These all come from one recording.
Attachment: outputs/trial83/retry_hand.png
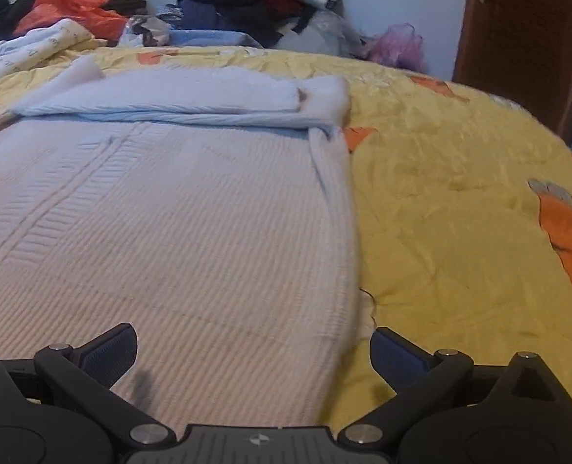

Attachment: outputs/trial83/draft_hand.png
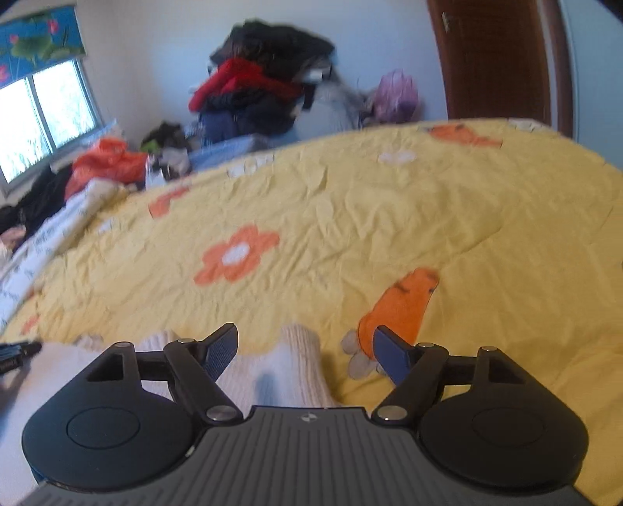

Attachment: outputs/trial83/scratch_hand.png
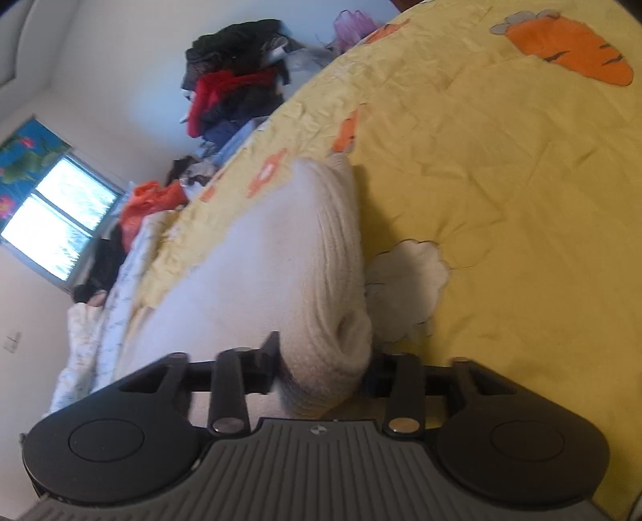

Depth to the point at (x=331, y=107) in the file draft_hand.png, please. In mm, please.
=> 1518 mm.
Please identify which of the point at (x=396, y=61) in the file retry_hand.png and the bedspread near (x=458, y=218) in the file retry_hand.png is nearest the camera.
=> The bedspread near (x=458, y=218) in the file retry_hand.png.
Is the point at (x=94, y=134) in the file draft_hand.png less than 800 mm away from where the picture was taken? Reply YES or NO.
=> NO.
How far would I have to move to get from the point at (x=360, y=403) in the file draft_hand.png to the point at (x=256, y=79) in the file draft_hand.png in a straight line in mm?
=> 1654 mm.
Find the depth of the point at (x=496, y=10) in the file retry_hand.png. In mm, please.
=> 1648 mm.
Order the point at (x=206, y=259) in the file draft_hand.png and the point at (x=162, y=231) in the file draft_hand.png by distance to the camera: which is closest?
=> The point at (x=206, y=259) in the file draft_hand.png.
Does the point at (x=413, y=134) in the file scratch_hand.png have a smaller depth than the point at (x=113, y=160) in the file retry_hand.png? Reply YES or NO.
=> YES.
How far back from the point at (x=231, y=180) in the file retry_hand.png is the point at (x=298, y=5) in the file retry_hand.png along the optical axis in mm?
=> 1411 mm.
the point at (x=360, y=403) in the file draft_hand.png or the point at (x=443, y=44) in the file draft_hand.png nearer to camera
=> The point at (x=360, y=403) in the file draft_hand.png.
